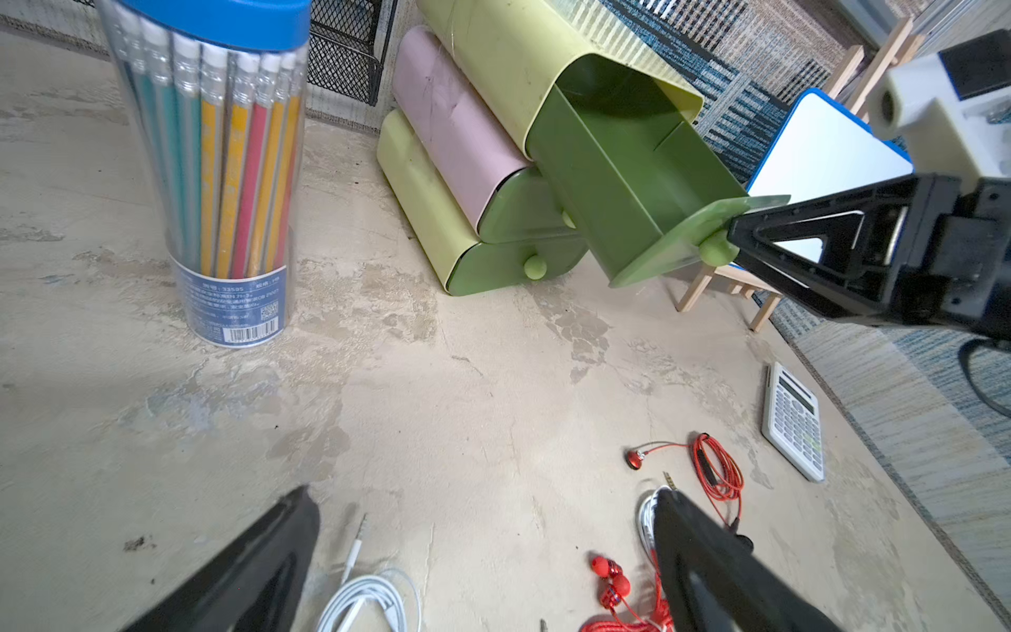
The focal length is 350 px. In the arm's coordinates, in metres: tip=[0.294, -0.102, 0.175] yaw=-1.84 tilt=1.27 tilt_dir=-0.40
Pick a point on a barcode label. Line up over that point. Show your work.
Barcode label: pixel (244, 334)
Spot straight below the gripper: (378, 592)
Error right in the image ~ -0.119 m
Error up in the image ~ 0.123 m
Image right, in the arm's axes = (cos(yaw), sin(yaw)) = (cos(-1.84), sin(-1.84)) = (-0.266, -0.964)
Image up, in the arm's axes = (-sin(yaw), cos(yaw)) = (0.964, -0.266)
Move = error right * image right + error up * image up = -0.119 * (-0.266, -0.964) + 0.123 * (0.964, -0.266) = (0.150, 0.082) m
New position = tip + move = (0.294, -0.102) + (0.150, 0.082) = (0.444, -0.020) m
Distance to move = sqrt(0.150**2 + 0.082**2) = 0.171 m
Already lined up (within 0.02 m)? 0.171 >= 0.02, so no
